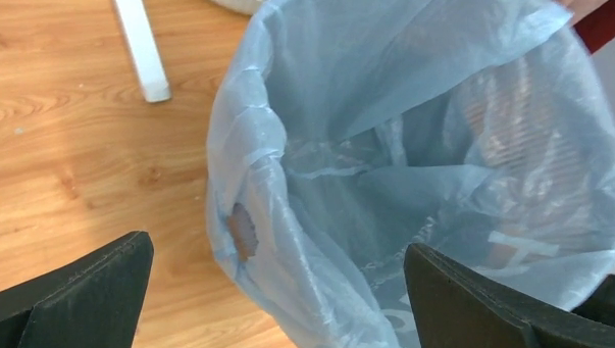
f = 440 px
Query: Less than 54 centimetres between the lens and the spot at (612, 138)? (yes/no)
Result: Yes
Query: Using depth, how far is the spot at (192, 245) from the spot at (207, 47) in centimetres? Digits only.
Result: 24.8
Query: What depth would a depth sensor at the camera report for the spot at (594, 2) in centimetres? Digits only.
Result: 48.2
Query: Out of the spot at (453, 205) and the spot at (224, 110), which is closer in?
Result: spot at (224, 110)
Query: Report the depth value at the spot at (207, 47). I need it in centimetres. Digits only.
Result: 55.3
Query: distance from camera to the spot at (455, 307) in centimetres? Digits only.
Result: 10.7
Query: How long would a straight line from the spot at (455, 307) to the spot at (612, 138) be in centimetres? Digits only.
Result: 27.8
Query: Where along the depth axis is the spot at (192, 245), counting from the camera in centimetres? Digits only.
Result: 49.5
